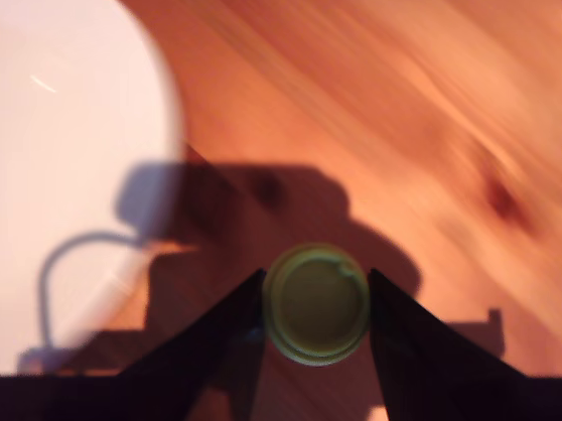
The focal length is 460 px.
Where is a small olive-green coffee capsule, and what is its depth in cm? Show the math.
Position in the image: (315, 301)
Endpoints: (315, 244), (315, 366)
Size in pixels = 366 - 244 = 122 px
Physical size: about 3.0 cm
Distance = focal length * physical size / size in pixels = 460 * 3.0 / 122 = 11.3 cm
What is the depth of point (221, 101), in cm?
21.4
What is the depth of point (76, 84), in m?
0.195
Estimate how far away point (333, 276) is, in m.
0.118
